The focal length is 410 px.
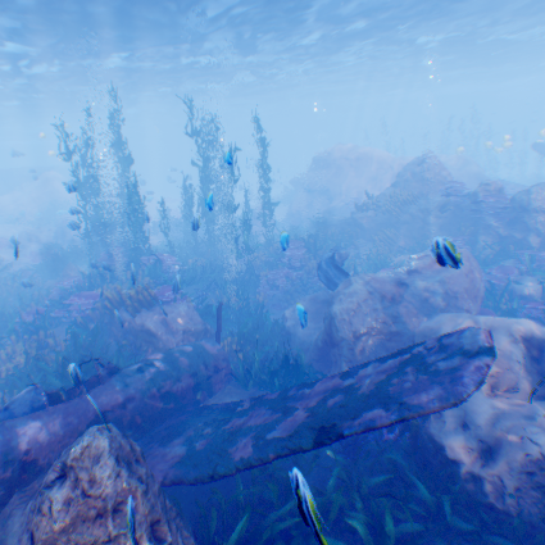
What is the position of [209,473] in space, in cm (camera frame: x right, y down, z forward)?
(-91, 276, 598)

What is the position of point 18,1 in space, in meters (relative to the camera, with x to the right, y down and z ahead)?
(-10.65, -11.36, 15.12)

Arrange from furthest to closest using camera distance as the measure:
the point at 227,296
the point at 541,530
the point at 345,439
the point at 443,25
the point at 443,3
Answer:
the point at 443,25, the point at 443,3, the point at 227,296, the point at 345,439, the point at 541,530

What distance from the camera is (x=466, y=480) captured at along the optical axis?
669 centimetres

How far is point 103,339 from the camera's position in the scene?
1193 cm

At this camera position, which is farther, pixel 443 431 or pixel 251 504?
pixel 443 431

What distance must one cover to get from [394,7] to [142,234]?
731 inches

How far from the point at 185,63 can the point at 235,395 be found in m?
26.9

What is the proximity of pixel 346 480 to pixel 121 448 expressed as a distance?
12.2 ft

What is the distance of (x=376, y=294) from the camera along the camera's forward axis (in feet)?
34.8

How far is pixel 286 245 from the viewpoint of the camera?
893cm

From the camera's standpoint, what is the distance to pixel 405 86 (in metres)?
54.9

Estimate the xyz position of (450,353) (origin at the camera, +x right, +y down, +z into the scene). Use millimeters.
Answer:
(2387, 1055, 6026)

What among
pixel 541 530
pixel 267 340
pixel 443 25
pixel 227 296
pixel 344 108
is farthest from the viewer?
pixel 344 108

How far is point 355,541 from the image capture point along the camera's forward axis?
622cm

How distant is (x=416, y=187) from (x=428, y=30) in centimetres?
1529

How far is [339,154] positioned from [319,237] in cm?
1147

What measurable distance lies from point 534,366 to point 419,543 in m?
3.81

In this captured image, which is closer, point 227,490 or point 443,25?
point 227,490

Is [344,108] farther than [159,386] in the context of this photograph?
Yes

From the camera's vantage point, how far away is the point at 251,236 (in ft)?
76.7

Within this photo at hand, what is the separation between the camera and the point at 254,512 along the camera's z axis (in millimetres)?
6314

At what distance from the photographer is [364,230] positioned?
66.8 ft
